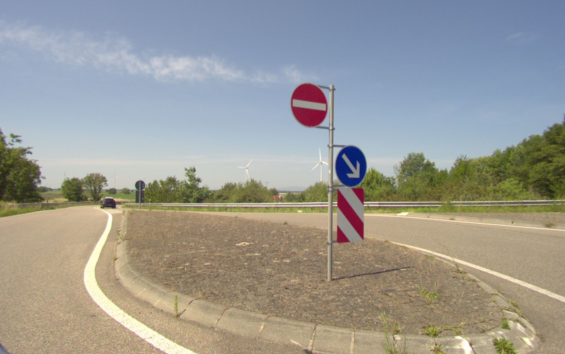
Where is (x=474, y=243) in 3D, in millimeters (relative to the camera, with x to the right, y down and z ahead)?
(4445, 1489, 8233)

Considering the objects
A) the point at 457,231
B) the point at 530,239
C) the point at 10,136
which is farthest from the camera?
the point at 10,136

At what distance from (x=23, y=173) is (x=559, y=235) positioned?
56520 millimetres

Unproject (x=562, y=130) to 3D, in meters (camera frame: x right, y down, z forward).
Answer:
(24.05, -3.91, 30.76)

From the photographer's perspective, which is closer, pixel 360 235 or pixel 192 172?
pixel 360 235

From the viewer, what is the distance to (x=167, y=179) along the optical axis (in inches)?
2287

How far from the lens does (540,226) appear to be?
1127cm

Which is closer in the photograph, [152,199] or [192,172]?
[192,172]

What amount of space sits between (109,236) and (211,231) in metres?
3.17

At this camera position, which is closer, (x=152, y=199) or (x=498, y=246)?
(x=498, y=246)

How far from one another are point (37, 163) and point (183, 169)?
23807 mm

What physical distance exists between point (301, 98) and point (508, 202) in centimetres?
2081

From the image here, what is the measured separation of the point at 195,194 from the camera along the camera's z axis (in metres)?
43.4

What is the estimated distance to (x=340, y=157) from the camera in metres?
4.89

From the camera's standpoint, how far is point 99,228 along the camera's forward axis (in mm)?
12519

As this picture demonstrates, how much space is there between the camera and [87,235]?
10.5 m

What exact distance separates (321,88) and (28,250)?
303 inches

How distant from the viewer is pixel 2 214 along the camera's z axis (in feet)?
71.8

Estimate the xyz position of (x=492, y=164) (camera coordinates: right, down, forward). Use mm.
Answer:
(43391, -2445, 73463)

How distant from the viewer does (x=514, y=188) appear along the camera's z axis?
80.1 feet

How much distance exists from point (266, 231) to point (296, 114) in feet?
17.1

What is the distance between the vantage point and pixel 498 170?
71.3 m

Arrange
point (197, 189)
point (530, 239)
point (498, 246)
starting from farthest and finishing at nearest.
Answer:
1. point (197, 189)
2. point (530, 239)
3. point (498, 246)
